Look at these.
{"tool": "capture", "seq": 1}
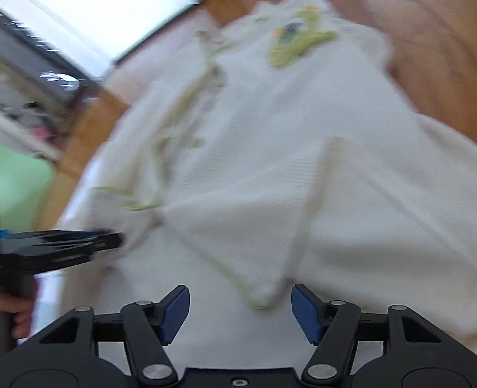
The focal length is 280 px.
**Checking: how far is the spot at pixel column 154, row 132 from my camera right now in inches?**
16.0

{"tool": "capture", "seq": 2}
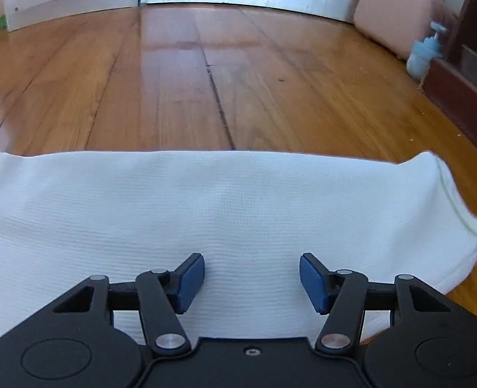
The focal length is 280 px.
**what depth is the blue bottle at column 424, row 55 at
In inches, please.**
18.0

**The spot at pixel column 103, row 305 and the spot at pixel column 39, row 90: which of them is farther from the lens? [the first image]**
spot at pixel column 39, row 90

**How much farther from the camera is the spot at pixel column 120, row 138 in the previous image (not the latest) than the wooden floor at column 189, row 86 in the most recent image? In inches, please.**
6.8

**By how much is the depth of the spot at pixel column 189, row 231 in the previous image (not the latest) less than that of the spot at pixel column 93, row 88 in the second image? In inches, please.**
2.8

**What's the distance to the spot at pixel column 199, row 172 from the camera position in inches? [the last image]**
8.0

